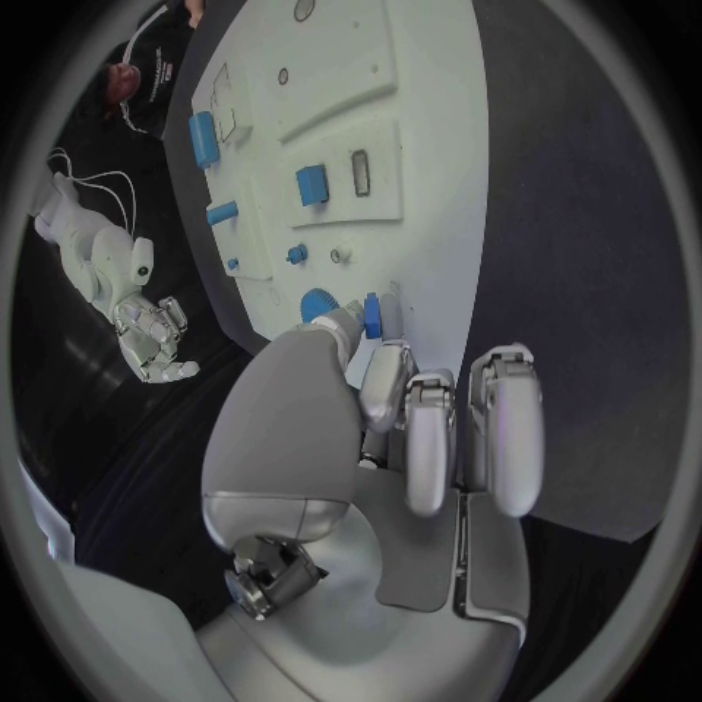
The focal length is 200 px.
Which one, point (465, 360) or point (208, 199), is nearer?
point (465, 360)

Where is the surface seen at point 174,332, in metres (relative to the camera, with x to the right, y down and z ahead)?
(-0.277, -0.023, 0.232)

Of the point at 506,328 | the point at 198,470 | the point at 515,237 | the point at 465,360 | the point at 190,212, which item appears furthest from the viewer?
the point at 198,470

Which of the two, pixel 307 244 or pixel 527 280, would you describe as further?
pixel 307 244

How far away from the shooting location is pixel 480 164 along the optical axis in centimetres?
7.9

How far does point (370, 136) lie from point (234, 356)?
1.143 m

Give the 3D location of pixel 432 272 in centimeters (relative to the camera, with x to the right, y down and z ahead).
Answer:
(5.5, -4.5, 13.1)

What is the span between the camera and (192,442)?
610 millimetres

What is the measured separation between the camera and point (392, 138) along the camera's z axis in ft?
0.305

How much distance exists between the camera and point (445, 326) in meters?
0.146

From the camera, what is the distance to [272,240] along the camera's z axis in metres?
0.211

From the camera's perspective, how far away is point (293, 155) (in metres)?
0.135

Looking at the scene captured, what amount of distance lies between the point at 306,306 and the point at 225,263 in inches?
7.65

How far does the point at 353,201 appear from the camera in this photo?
12.9cm

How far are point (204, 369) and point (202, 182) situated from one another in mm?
946

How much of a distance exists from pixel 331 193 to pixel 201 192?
0.329m

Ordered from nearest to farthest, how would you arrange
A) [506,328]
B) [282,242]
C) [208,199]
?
[506,328] < [282,242] < [208,199]

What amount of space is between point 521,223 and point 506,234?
0.011 metres

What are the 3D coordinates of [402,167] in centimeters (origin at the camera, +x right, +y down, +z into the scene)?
(3.1, -9.4, 10.4)

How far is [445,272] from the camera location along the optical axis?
0.125 m

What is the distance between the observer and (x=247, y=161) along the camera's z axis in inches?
6.64

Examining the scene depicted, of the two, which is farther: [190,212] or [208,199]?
[190,212]

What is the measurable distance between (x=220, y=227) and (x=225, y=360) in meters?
0.917
